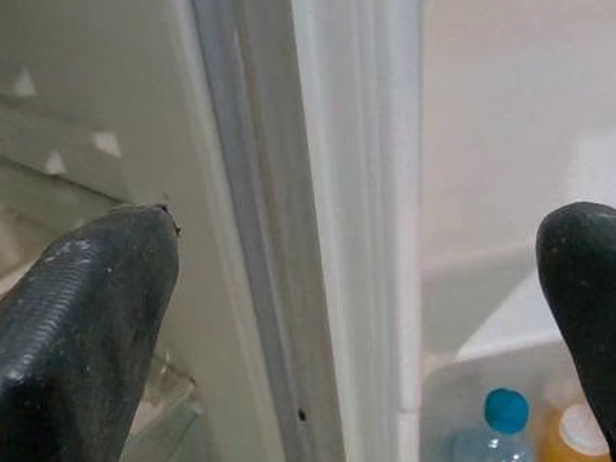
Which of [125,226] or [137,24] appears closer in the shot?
[125,226]

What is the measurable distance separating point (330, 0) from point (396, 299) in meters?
0.132

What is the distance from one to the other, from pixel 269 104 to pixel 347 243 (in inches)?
3.13

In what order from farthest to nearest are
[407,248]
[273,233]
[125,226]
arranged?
[273,233] → [407,248] → [125,226]

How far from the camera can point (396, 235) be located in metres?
0.245

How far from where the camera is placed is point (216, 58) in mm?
283

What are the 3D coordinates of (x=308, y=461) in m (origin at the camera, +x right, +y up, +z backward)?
(0.000, -0.180, -0.465)

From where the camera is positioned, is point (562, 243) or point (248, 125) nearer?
point (562, 243)

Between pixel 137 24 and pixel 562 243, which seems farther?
pixel 137 24

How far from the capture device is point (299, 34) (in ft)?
0.835

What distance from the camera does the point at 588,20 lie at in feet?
0.919

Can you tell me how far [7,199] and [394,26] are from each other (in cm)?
45.0

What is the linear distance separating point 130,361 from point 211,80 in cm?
23.4

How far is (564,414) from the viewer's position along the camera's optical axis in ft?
1.461

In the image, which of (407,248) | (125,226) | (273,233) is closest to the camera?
(125,226)

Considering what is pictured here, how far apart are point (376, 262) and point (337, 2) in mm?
118

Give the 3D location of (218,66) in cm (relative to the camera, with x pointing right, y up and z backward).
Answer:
(-4.4, 8.2, -28.6)

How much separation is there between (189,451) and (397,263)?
0.358 metres

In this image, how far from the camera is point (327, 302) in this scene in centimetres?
35.2

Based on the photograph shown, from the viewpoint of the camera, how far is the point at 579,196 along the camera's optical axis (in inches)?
13.79

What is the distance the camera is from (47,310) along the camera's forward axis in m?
0.064

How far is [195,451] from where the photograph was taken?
0.534 m

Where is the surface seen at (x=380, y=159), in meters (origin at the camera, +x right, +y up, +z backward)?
(0.029, 0.029, -0.232)
